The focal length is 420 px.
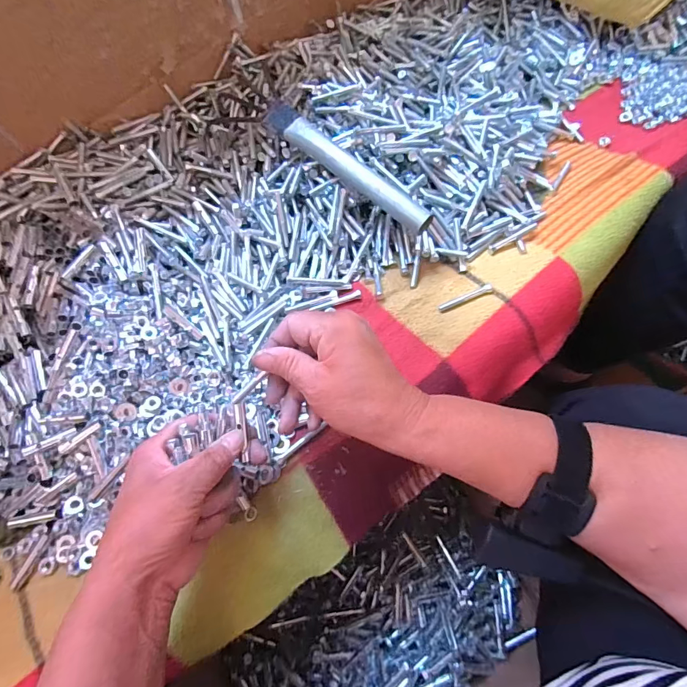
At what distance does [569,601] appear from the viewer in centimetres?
33.3

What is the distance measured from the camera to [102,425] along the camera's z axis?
379 millimetres

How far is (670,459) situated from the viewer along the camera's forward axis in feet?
0.816

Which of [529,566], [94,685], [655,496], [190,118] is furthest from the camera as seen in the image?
[190,118]

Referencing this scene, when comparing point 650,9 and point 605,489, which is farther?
point 650,9

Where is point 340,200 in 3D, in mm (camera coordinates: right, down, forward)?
(-4, -154, 447)

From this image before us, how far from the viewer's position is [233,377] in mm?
399

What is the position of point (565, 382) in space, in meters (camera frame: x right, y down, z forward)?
(0.425, 0.074, 0.796)

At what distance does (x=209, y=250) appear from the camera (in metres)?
0.452

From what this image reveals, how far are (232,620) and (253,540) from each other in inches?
2.50

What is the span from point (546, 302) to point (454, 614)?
372mm

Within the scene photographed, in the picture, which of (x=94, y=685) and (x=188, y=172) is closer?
(x=94, y=685)

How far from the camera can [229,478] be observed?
0.312 m

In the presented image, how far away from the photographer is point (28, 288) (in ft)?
1.415

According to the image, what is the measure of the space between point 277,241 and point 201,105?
24.8 cm

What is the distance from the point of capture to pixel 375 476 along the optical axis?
0.380m

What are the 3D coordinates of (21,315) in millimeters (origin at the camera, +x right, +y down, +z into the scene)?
(-334, -29, 431)

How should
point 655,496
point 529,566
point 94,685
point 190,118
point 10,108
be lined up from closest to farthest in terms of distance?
point 94,685, point 655,496, point 529,566, point 10,108, point 190,118

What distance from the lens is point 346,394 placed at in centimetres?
26.3

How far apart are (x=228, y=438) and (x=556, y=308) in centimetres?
35.2

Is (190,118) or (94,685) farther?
(190,118)

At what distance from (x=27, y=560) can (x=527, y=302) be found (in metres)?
0.522

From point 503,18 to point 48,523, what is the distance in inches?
33.39
